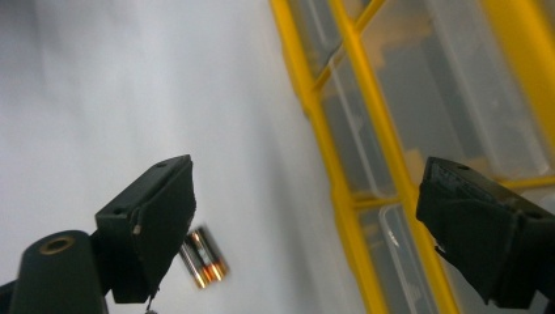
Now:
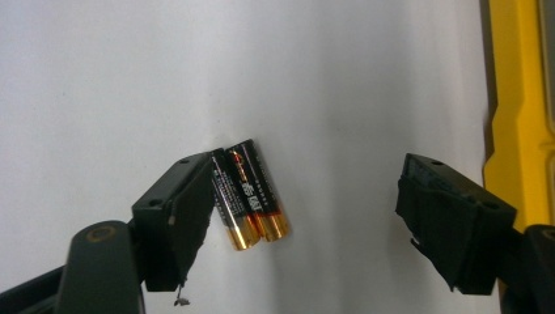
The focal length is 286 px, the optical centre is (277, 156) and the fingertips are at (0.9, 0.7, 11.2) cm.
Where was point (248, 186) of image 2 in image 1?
[201, 251]
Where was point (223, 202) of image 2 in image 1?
[188, 262]
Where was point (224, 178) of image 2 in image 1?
[188, 247]
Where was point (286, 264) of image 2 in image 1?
[230, 295]
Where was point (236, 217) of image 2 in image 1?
[196, 268]
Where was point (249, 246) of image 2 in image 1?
[206, 286]
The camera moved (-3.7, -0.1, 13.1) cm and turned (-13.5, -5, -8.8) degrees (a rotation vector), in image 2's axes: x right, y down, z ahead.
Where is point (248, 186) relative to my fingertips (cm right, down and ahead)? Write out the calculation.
In image 1: (201, 251)
Lens distortion: small
With the camera's turn undone = (201, 251) rotated by (13.5, 5, 8.8) degrees = (222, 170)
Disparity in x = 222 - 248 = -26 px
Pixels from centre = 222 - 277 = -55 px
Depth = (focal length · move right - pixels from centre · move ahead) / disparity = (286 · (-3.7) - (-55) · 13.1) / (-26) = (-1058.2 - (-720.5)) / (-26) = -337.7 / (-26) = 13.0 cm
Right of the camera = (x - centre x) · depth / focal length = (248 - 277) · 13.0 / 286 = -1.3 cm
Down from the camera = (y - centre y) · depth / focal length = (186 - 156) · 13.0 / 286 = 1.4 cm
From the fingertips = (right, down, depth) - fingertips = (-1.3, 1.4, 13.0) - (0.9, 0.7, 11.2) = (-2.2, 0.7, 1.8) cm
Between the fingers? no
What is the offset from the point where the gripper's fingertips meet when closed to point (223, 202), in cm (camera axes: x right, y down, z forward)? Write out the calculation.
In image 1: (188, 262)
Lens distortion: small, but the point shifts too little to triangulate reliably
Depth ≈ 13.3 cm
Right of the camera = (x - centre x) · depth / focal length = (223 - 277) · 13.3 / 286 = -2.5 cm
Down from the camera = (y - centre y) · depth / focal length = (202 - 156) · 13.3 / 286 = 2.1 cm
From the fingertips = (right, down, depth) - fingertips = (-2.5, 2.1, 13.3) - (0.9, 0.7, 11.2) = (-3.4, 1.4, 2.1) cm
Between the fingers? no
